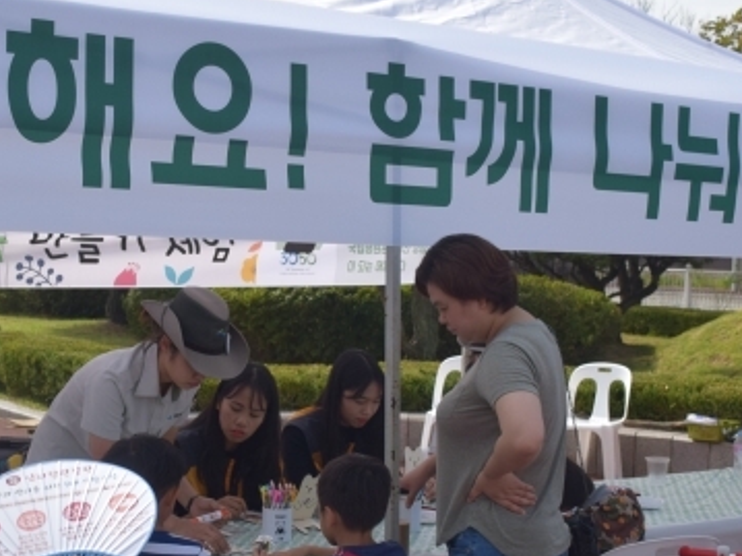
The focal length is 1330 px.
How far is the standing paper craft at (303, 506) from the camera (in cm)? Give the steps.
Edge pixels: (305, 477), (305, 529)
Real span: about 17.3 cm
Span in pixels = 529 - 477 = 52 px
Distance = focal length * real span / span in pixels = 1330 * 17.3 / 52 = 442.5 cm
